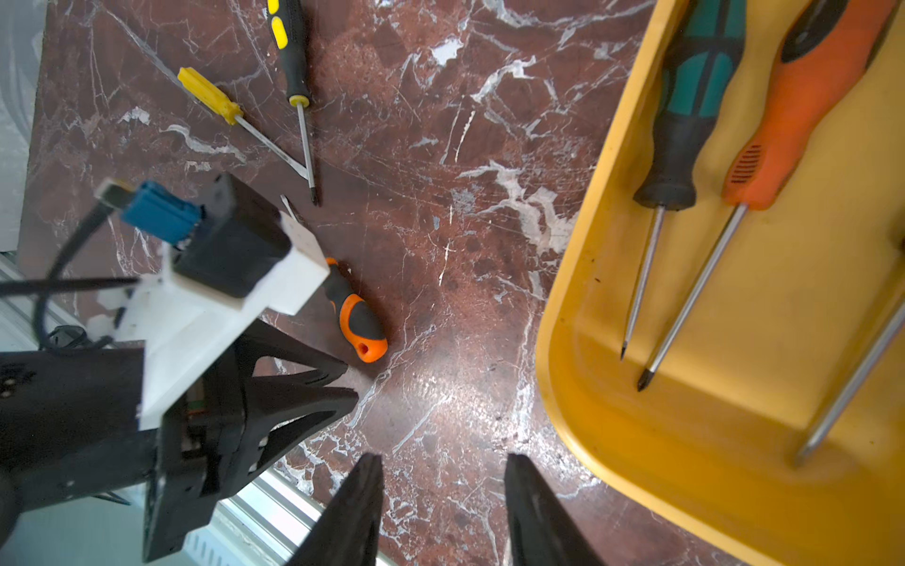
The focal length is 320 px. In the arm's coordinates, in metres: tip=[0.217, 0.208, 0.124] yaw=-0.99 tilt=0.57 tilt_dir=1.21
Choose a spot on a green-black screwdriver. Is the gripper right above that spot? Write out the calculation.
Green-black screwdriver: at (686, 98)
Going straight down, the gripper lands at: (509, 366)
Gap right in the picture ≈ 0.084 m
Gap up in the picture ≈ 0.129 m
Picture right, in the arm's axes = (cos(yaw), sin(yaw)) = (cos(-0.99), sin(-0.99)) = (0.549, -0.836)
Picture up, in the arm's axes = (-sin(yaw), cos(yaw)) = (0.836, 0.549)
Move = gap right × picture right + gap up × picture up = 0.084 × (0.549, -0.836) + 0.129 × (0.836, 0.549) = (0.154, 0.001) m
New position = tip + move = (0.217, 0.208) + (0.154, 0.001) = (0.371, 0.209) m
Distance to move = √(0.154² + 0.001²) = 0.154 m
Lined up (within 0.02 m)? 0.154 ≥ 0.02, so no
